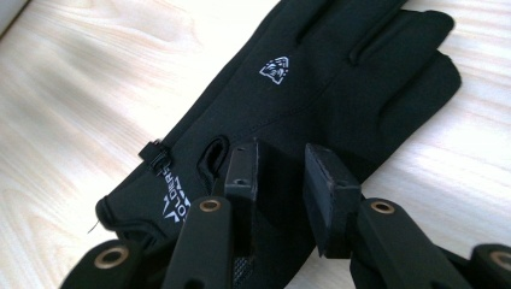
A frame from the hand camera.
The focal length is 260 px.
To head to the glove at <339, 77>, should the small black clip at <153, 153> move down or up in the image?
(a) up (b) down
a
The glove at <339, 77> is the target. Which way does the small black clip at <153, 153> have to move in the image to reach it, right or left?
(a) left (b) right
b
Can you tell me if the small black clip at <153, 153> is too wide for a gripper that opens to 23mm?
(a) No (b) Yes
a
